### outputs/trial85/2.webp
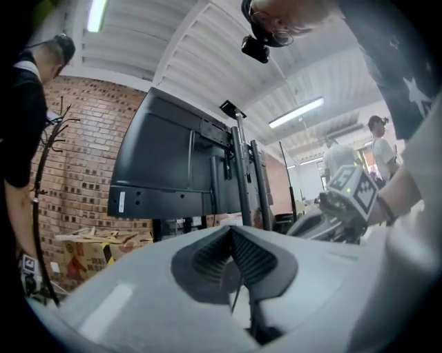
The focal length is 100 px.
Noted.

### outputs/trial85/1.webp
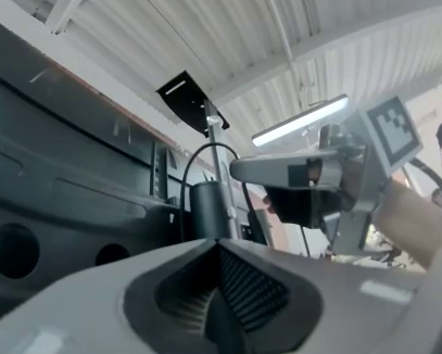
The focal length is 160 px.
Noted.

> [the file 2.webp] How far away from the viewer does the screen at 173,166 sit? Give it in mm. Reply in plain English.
Looks like 385 millimeters.
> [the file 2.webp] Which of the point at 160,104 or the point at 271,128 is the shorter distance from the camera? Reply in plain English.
The point at 160,104, I think.
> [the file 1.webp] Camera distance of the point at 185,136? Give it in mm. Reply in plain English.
Roughly 1792 millimeters from the viewpoint.
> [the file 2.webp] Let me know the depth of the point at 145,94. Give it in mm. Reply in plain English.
Estimated at 939 millimeters.
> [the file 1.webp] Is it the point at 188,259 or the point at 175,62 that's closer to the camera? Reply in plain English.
Going with the point at 188,259.
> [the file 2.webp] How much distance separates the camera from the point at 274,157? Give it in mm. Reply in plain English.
Around 3152 millimeters.
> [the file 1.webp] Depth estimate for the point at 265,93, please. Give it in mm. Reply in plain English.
The depth is 1704 millimeters.
